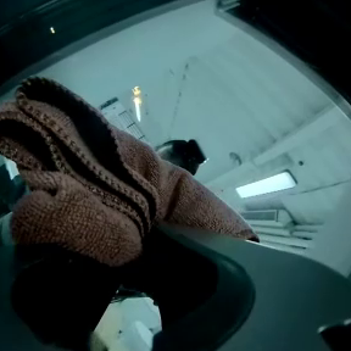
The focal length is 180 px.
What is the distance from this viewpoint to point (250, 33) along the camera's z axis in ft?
1.462

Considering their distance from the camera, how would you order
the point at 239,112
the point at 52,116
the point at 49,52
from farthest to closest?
1. the point at 239,112
2. the point at 49,52
3. the point at 52,116

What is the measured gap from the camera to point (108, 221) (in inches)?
2.76

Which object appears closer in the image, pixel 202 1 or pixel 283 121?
pixel 202 1

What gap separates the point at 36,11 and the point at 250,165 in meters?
2.697

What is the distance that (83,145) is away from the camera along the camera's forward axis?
0.237 ft

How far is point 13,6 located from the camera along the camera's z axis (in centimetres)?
12.8

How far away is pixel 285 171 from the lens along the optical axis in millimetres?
1769

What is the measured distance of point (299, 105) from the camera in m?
1.472

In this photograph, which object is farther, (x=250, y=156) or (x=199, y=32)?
(x=250, y=156)

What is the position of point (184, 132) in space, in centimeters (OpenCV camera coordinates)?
(20.2, -87.6, 372.9)

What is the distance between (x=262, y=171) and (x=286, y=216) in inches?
30.16

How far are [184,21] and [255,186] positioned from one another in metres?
2.235

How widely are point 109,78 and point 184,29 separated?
270mm

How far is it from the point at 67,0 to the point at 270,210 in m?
3.155

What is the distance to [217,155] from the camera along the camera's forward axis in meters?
3.222

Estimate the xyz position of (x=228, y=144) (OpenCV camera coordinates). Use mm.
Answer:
(808, -449, 2770)

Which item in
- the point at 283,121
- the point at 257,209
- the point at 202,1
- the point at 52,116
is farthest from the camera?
the point at 257,209

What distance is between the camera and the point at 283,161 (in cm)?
205.2

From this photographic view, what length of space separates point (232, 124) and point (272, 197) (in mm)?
1182

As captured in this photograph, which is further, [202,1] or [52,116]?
[202,1]

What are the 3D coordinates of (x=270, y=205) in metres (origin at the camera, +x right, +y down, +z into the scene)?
(1.424, 0.482, 2.777)

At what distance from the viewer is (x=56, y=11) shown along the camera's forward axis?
0.181 m
